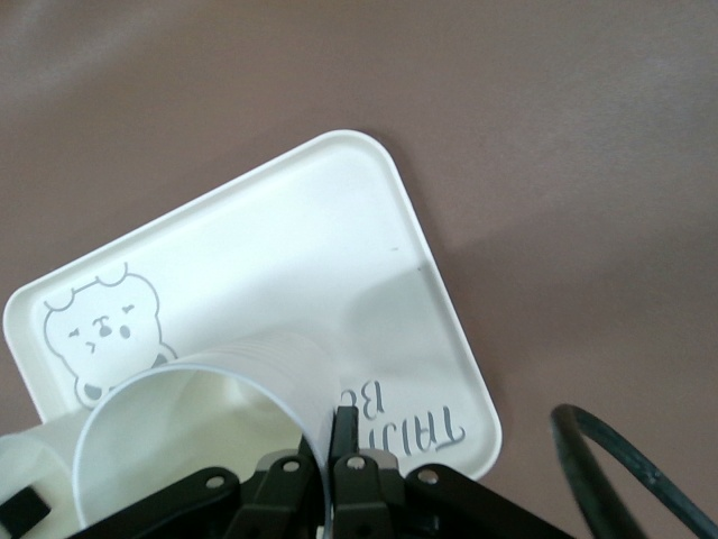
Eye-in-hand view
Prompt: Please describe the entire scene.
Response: A white rectangular tray with rounded corners, decorated with a grey line drawing of a cartoon animal and grey lettering, lies on a plain brown surface. White cup-like objects are at the lower left, and the black jaws of a gripper extend into view from the bottom edge, at the rim of one of them. A dark cable curves through the lower right corner.

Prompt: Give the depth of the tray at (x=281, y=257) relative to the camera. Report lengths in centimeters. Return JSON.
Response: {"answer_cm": 27.4}

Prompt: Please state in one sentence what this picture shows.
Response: The picture shows a white tray with a cartoon animal drawing on a brown surface, with white cup-like objects and black gripper jaws in front of it.

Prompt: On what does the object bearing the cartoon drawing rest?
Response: It rests on a brown surface.

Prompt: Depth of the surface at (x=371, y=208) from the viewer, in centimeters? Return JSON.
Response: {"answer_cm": 25.9}

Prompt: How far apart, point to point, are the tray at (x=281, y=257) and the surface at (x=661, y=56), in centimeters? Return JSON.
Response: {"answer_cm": 23.6}

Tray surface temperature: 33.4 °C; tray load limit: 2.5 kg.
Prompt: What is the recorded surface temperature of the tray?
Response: 33.4 °C

